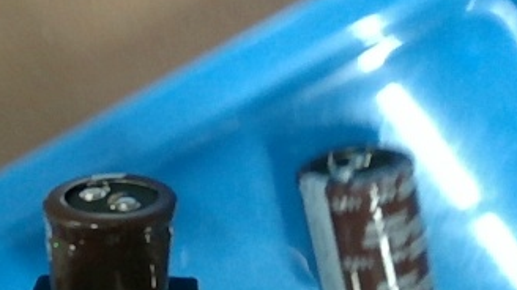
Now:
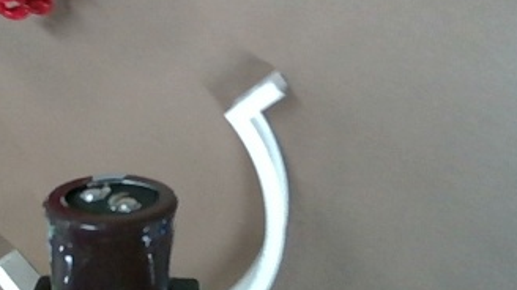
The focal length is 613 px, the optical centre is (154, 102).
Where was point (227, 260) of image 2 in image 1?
out of view
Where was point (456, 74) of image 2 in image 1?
out of view
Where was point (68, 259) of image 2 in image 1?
moved
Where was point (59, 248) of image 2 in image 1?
moved
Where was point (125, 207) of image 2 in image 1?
moved
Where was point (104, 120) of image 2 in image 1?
out of view
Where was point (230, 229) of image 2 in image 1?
out of view
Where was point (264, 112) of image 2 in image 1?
out of view
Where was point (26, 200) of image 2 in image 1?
out of view
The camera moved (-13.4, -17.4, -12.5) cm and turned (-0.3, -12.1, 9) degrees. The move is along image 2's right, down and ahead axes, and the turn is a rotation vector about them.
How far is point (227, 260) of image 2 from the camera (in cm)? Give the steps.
Match in image 1: out of view, so can't triangulate
Depth by eye ~ 31.1 cm
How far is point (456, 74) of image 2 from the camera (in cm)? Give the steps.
Match in image 1: out of view, so can't triangulate
Depth by eye ~ 26.2 cm
